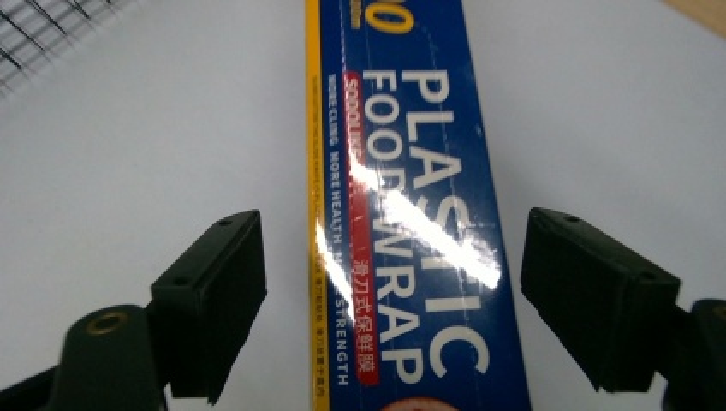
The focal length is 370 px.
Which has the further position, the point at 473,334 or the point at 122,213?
the point at 122,213

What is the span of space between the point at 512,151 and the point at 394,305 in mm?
106

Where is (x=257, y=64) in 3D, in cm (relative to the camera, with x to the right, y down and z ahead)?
(-5.1, -6.9, 18.2)

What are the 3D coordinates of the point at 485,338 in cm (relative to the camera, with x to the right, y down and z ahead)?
(3.0, 3.2, 9.0)

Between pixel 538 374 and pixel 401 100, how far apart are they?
0.11m

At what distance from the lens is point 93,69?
0.604 ft

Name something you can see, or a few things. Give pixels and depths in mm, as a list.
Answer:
- plastic wrap box (411,213): 99 mm

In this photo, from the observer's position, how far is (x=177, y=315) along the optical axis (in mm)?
63

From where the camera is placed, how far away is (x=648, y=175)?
160mm

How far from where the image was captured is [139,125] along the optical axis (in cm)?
17.4

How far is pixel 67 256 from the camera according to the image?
15.7 cm

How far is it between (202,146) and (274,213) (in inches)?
1.88

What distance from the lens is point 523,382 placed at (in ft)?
0.29

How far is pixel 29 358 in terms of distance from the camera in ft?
0.48

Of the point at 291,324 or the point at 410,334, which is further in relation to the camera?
the point at 291,324

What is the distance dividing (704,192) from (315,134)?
16.8 centimetres

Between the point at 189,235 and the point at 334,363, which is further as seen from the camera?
the point at 189,235

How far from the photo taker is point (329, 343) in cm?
9.0
